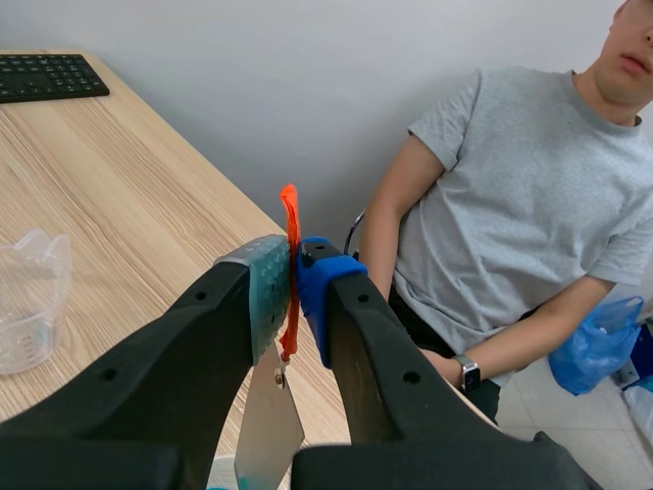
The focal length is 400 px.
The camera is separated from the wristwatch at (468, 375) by 70.7 centimetres.
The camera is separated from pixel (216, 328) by 8.6 centimetres.
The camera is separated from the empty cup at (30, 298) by 41.6 centimetres.
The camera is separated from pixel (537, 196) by 71.9 centimetres.
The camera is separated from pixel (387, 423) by 6.1 centimetres.
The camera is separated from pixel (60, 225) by 49.5 centimetres.
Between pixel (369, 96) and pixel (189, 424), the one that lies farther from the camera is pixel (369, 96).
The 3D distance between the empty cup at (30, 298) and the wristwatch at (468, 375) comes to 65.7 centimetres.
